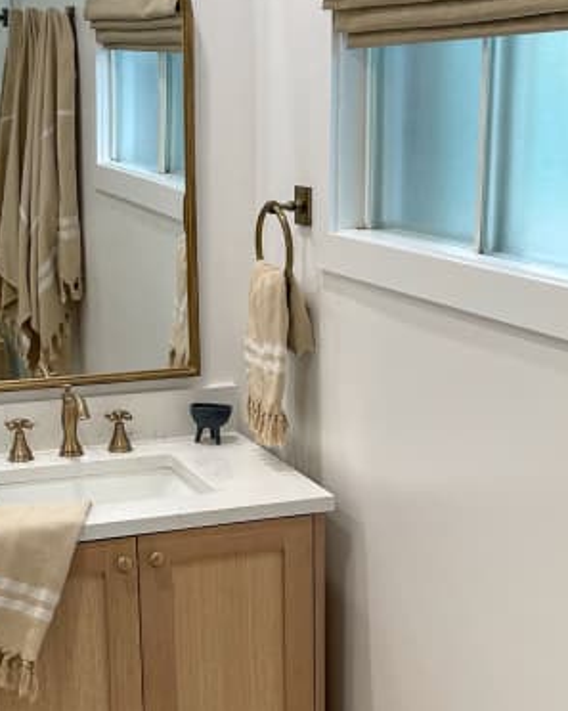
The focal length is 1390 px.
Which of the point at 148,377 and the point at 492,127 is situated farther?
the point at 148,377

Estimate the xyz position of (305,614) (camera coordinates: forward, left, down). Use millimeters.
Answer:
(2424, -37, 458)

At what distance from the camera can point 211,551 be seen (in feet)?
7.64

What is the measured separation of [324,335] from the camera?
2501mm

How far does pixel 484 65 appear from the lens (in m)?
2.04

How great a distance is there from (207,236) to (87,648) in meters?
0.90

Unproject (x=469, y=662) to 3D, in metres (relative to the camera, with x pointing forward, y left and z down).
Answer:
(2.08, -0.28, 0.47)

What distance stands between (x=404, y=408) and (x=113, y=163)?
81cm

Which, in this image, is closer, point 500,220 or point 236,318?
point 500,220

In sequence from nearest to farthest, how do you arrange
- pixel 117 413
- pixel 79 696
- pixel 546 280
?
pixel 546 280, pixel 79 696, pixel 117 413

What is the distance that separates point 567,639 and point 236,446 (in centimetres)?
106

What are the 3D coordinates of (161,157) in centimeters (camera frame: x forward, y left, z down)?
(271, 23, -38)

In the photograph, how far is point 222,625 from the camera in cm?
236

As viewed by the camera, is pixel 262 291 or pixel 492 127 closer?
pixel 492 127

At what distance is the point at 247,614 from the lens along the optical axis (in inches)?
93.5

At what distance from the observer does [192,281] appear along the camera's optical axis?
2.76 m

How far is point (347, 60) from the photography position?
2.38m

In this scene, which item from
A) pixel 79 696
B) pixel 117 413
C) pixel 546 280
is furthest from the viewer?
pixel 117 413

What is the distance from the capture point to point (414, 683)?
89.2 inches

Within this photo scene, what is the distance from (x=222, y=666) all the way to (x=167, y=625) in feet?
0.44

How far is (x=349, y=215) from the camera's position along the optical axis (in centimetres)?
243

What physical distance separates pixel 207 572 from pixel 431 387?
1.70 feet

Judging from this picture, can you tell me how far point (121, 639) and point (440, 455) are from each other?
2.06 ft
